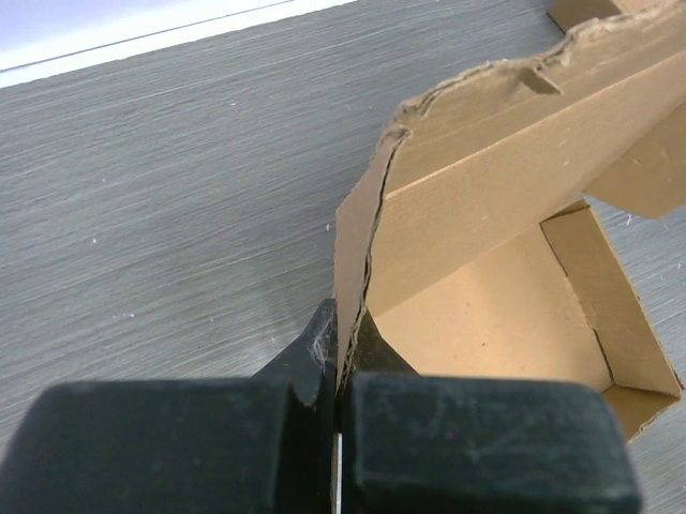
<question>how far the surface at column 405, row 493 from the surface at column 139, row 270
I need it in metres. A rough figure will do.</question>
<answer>Approximately 0.38 m.</answer>
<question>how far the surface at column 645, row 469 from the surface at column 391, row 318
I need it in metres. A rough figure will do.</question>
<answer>Approximately 0.30 m.</answer>
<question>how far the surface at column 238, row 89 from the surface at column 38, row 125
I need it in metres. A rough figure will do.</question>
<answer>Approximately 0.18 m.</answer>
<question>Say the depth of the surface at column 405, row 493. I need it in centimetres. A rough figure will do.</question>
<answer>Around 3 cm.</answer>
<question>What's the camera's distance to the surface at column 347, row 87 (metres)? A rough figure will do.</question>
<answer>I'd estimate 0.41 m.</answer>
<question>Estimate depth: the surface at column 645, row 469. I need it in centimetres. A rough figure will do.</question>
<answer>Its depth is about 40 cm.</answer>
